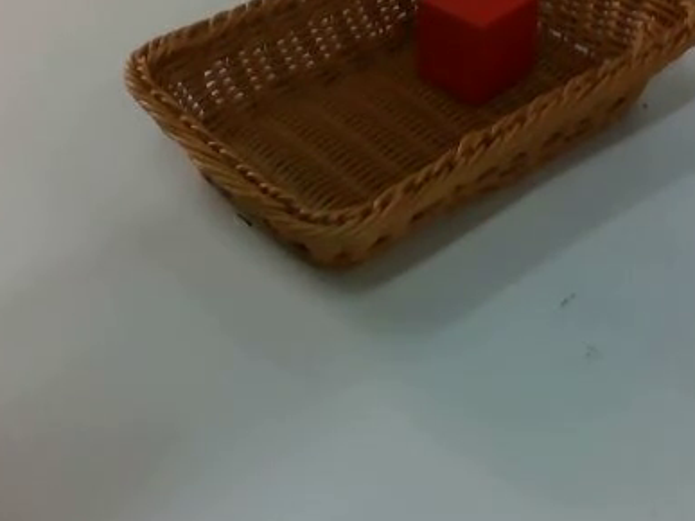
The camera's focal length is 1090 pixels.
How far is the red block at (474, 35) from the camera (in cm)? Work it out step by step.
Actual size ~ 6.7 cm
Edges: (417, 35), (536, 35)
Apparent size = 536 - 417 = 119 px
Depth = focal length * actual size / apparent size = 1090 * 6.7 / 119 = 61.4 cm
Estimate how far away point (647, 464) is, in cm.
47.4
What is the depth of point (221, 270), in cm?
56.8
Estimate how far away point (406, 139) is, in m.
0.61
